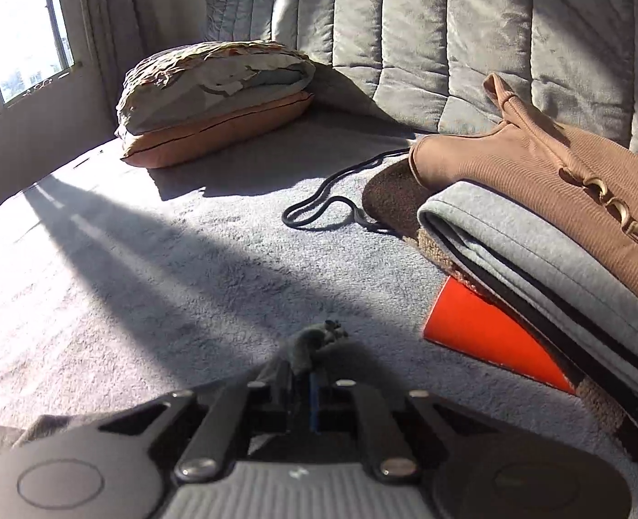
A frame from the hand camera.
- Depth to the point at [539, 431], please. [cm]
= 15.3
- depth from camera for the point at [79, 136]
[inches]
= 70.6
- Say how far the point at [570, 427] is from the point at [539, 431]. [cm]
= 2.5
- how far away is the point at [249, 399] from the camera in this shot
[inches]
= 3.3
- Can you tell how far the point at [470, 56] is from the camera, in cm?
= 38.4
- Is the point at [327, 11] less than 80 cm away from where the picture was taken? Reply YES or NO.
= YES
